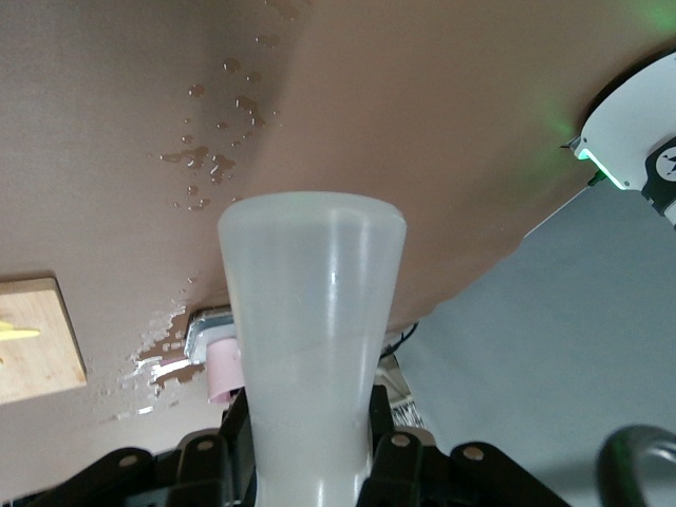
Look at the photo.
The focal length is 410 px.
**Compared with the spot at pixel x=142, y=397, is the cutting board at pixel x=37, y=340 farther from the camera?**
no

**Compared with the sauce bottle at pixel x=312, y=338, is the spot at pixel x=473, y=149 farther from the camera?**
yes

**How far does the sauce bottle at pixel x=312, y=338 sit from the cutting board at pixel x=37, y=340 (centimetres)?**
About 52.9 centimetres, straight-line.

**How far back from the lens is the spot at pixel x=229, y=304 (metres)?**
Depth: 0.639 metres.

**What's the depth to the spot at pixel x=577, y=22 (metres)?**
Roughly 0.378 metres.

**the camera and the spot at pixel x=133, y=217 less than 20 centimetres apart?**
no

